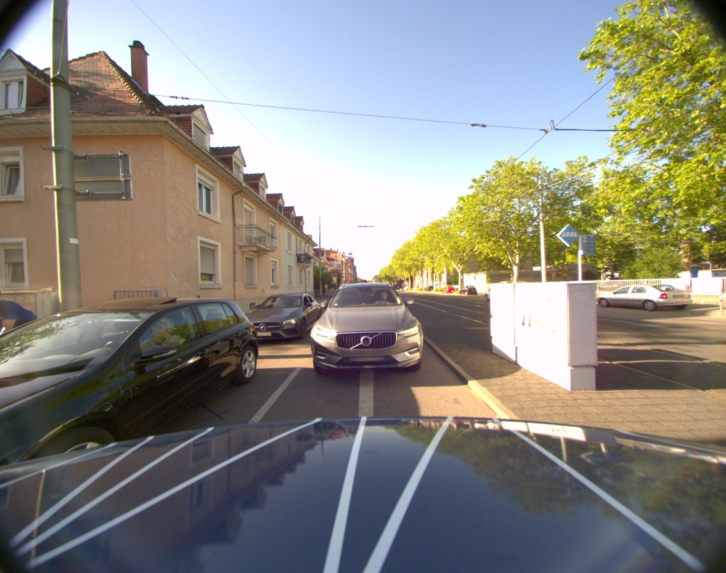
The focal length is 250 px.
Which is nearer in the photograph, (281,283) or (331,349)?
(331,349)

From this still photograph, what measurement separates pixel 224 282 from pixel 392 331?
465 inches

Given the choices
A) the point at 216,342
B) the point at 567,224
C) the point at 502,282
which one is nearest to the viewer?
the point at 216,342

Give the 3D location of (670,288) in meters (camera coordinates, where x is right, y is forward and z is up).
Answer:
(16.34, 13.59, 0.07)

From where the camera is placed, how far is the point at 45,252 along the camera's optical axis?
924cm

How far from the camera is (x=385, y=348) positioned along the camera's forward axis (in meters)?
3.74

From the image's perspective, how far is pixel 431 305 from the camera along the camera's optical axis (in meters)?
18.6

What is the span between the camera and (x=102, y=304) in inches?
365

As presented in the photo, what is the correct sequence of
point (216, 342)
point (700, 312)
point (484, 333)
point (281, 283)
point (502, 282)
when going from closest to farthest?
point (216, 342)
point (484, 333)
point (700, 312)
point (281, 283)
point (502, 282)

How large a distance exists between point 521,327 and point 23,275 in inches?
620

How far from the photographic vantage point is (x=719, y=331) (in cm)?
762

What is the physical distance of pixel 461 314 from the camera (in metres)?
12.9

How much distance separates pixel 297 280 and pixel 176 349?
24.0 m

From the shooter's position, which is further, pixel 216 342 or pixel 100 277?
pixel 100 277

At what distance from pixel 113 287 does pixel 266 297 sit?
9403mm

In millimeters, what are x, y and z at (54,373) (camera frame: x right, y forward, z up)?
(-3532, 2902, -961)

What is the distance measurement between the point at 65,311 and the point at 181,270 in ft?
14.5

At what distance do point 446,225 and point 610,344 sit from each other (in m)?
43.0

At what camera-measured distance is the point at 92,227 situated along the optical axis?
9187 millimetres

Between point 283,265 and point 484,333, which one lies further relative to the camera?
point 283,265

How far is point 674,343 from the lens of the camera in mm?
6292

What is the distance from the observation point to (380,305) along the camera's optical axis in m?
6.23

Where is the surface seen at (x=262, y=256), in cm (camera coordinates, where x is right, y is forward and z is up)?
(-688, 1722, 218)
